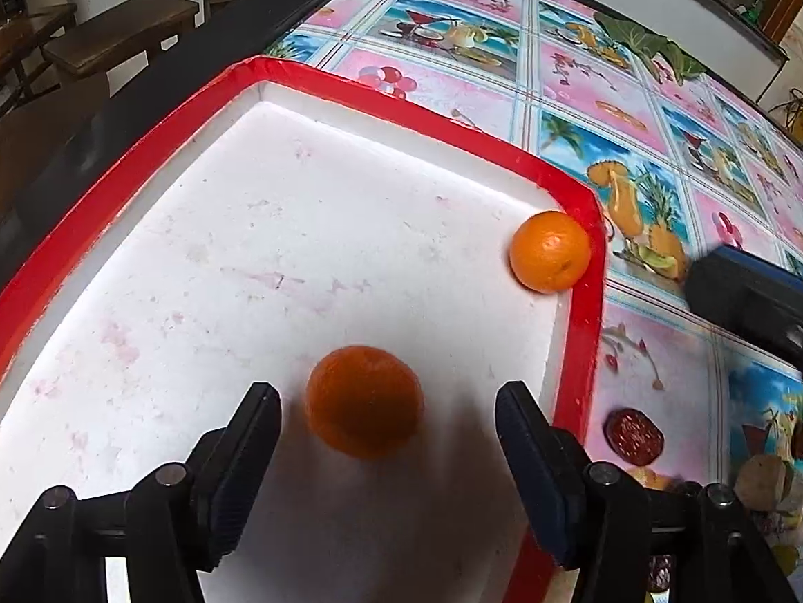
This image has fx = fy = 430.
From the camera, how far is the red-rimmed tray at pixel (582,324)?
About 16.3 centimeters
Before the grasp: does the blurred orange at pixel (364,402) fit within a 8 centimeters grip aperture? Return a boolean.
True
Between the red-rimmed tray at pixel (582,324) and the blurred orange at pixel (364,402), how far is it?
About 10.0 centimeters
